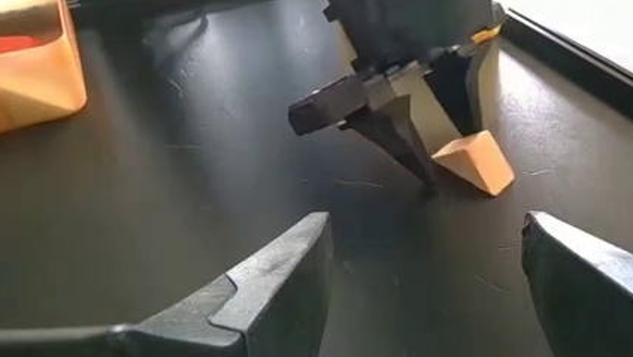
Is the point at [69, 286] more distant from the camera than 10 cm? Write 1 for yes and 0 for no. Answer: 1
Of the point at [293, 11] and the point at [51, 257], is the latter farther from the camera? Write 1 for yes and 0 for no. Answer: 0
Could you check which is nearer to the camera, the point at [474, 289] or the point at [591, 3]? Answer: the point at [474, 289]
